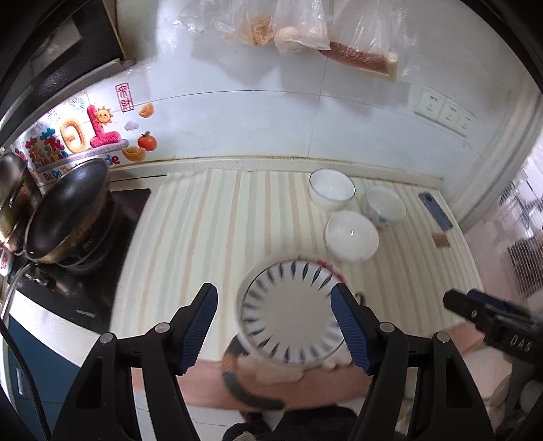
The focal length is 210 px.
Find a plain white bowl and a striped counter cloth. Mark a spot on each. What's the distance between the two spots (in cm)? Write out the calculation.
Plain white bowl: pixel (351, 236), depth ≈ 44.7 cm
Striped counter cloth: pixel (210, 231), depth ≈ 43.7 cm
Gap in the image plane ≈ 31.1 cm
Depth gap = 44.7 − 43.7 = 1.0 cm
Straight-line distance = √(gap in the image plane² + depth gap²) = √(31.1² + 1.0²) = 31.1 cm
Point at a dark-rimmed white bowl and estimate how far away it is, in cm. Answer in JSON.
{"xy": [331, 188], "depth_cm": 50.6}
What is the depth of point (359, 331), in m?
0.074
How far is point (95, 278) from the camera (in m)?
0.338
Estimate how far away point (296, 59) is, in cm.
31.5
